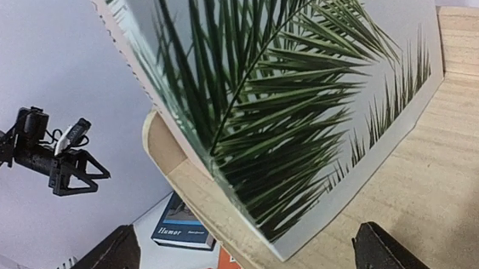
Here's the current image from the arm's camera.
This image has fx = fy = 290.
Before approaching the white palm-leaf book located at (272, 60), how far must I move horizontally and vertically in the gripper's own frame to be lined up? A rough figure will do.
1 cm to the right and 5 cm up
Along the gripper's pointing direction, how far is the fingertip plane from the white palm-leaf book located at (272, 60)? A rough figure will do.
About 4 cm
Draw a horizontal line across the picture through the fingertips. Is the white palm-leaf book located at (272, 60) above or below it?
Above
